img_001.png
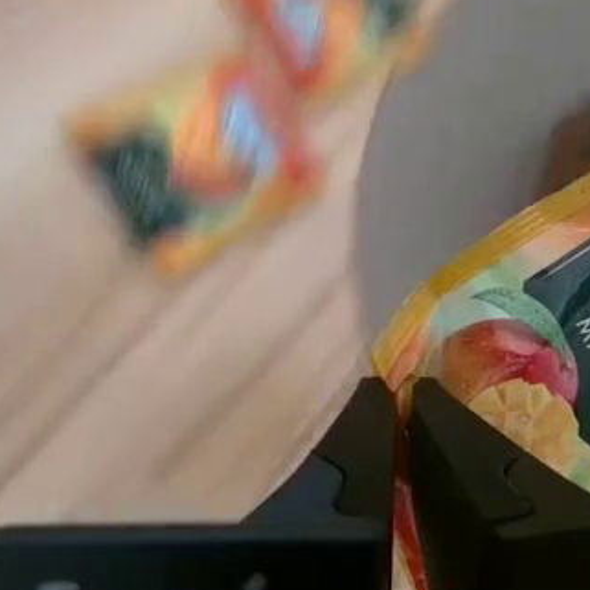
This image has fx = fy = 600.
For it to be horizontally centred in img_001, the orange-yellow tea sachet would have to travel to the right.
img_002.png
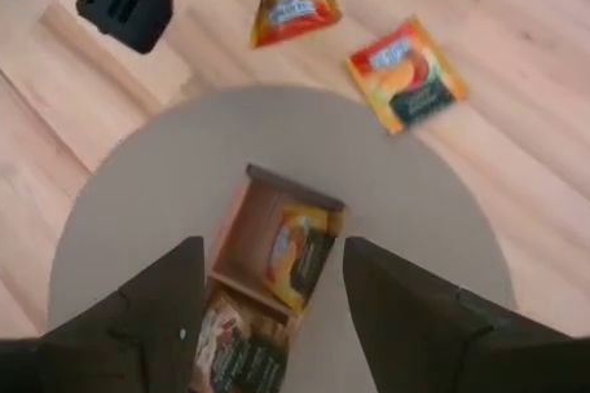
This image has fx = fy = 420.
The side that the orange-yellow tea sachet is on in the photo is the right.
